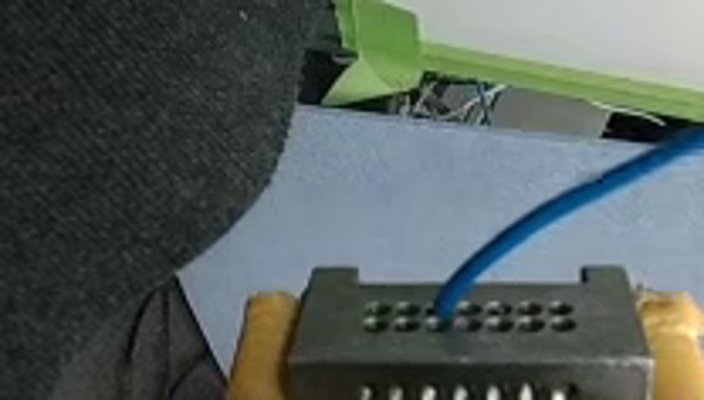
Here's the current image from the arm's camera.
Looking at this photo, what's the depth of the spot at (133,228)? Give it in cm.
47 cm.
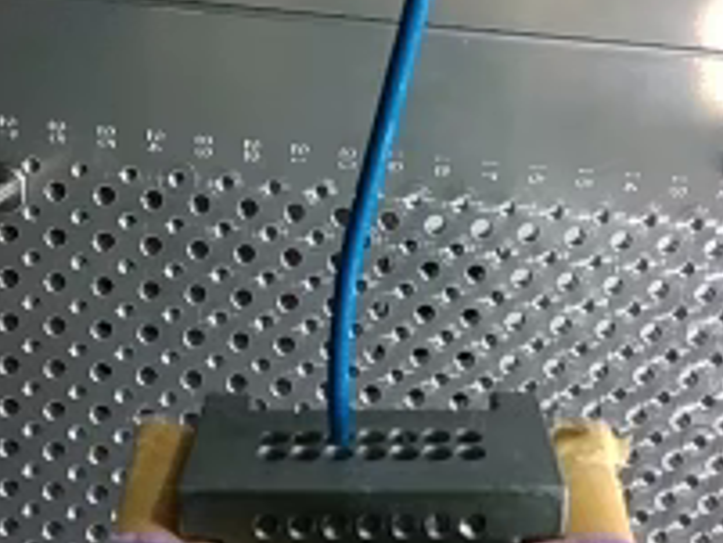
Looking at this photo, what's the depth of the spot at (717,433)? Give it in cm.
49 cm.
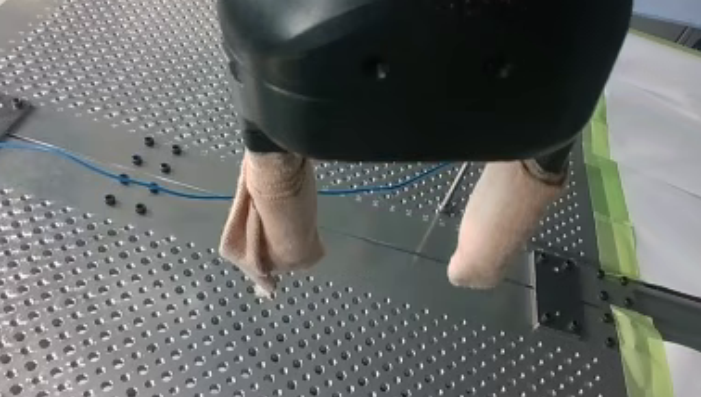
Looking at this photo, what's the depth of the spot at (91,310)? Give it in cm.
49 cm.
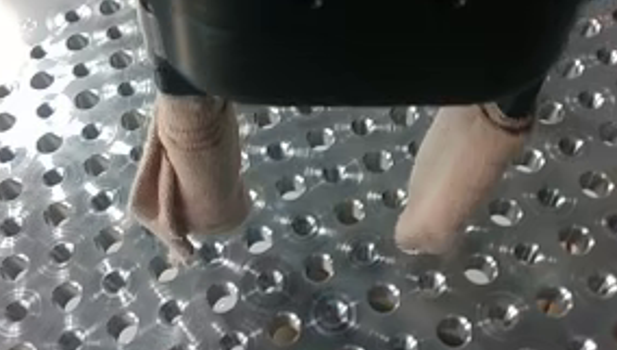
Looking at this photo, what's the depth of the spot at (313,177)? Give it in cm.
20 cm.
